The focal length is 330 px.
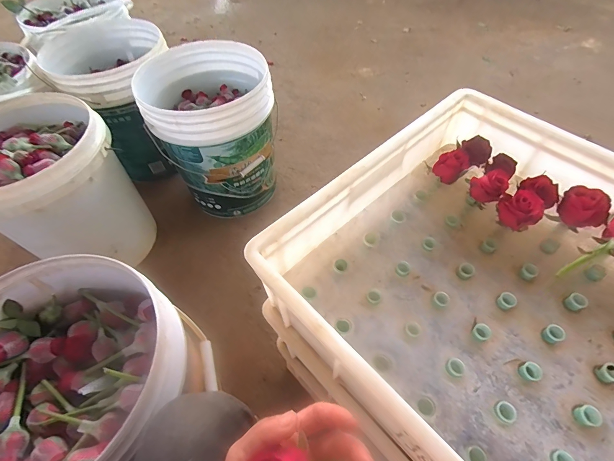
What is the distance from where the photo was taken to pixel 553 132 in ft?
1.448

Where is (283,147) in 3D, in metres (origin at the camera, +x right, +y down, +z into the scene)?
(-0.085, -0.297, 1.166)

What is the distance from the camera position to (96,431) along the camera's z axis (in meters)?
0.402

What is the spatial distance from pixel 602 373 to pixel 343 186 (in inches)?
13.50

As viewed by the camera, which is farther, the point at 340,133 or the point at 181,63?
the point at 340,133

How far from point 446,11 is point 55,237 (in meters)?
2.100

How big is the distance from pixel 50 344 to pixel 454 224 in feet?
1.943

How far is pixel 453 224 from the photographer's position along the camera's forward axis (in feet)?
1.545

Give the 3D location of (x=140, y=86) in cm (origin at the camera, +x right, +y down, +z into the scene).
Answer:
(-40.8, -35.2, 79.9)

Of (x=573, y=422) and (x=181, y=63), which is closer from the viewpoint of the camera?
(x=573, y=422)

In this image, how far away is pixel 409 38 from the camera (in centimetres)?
163.0

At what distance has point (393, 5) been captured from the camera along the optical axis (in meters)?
1.891

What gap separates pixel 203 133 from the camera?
703 millimetres

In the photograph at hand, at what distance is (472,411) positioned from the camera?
0.327 meters

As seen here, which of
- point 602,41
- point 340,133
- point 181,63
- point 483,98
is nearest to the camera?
point 483,98

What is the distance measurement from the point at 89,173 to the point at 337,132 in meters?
0.781

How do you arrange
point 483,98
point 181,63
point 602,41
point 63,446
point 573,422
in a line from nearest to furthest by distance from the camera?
point 573,422, point 63,446, point 483,98, point 181,63, point 602,41

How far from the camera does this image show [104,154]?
66.6 centimetres

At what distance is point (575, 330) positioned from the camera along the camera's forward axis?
382 mm

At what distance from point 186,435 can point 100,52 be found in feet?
3.656

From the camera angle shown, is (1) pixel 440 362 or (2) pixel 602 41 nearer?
(1) pixel 440 362

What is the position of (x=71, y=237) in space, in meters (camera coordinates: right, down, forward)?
(-0.496, 0.015, 0.689)

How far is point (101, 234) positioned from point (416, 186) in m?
0.673
